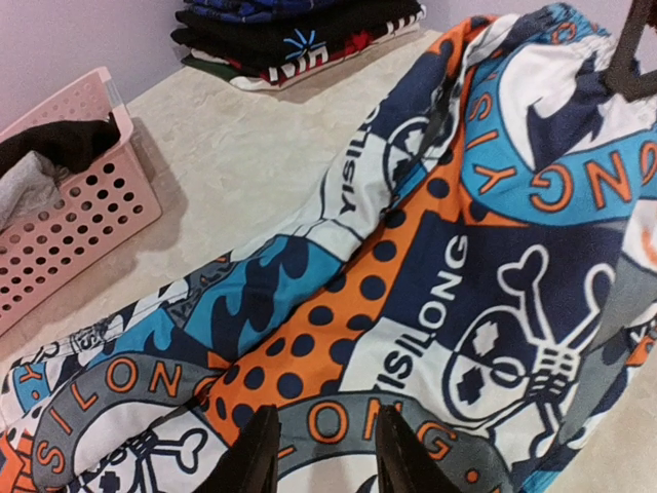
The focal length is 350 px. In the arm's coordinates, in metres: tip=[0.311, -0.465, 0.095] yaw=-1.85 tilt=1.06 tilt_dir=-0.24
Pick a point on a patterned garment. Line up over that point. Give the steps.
Patterned garment: pixel (516, 218)
Going straight down, the gripper lands at: (335, 434)
Error right in the image ≈ 0.076 m
Error up in the image ≈ 0.070 m
Image right, in the arm's axes = (cos(yaw), sin(yaw)) = (cos(-1.85), sin(-1.85)) = (-0.276, -0.961)
Image up, in the arm's axes = (-sin(yaw), cos(yaw)) = (0.961, -0.276)
Move = error right × image right + error up × image up = 0.076 × (-0.276, -0.961) + 0.070 × (0.961, -0.276) = (0.046, -0.092) m
Target = tip + move = (0.311, -0.465) + (0.046, -0.092) = (0.357, -0.557) m
Length of the move = √(0.046² + (-0.092)²) = 0.103 m
Lined up before the move (within 0.02 m)? 0.103 ≥ 0.02, so no
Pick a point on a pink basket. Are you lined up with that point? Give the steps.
Pink basket: pixel (108, 204)
Going straight down, the gripper lands at: (335, 434)
Error right in the image ≈ -0.165 m
Error up in the image ≈ 0.140 m
Image right, in the arm's axes = (cos(yaw), sin(yaw)) = (cos(-1.85), sin(-1.85)) = (-0.276, -0.961)
Image up, in the arm's axes = (-sin(yaw), cos(yaw)) = (0.961, -0.276)
Move = error right × image right + error up × image up = -0.165 × (-0.276, -0.961) + 0.140 × (0.961, -0.276) = (0.180, 0.120) m
Target = tip + move = (0.311, -0.465) + (0.180, 0.120) = (0.491, -0.345) m
Length of the move = √(0.180² + 0.120²) = 0.216 m
Lined up (within 0.02 m)? 0.216 ≥ 0.02, so no
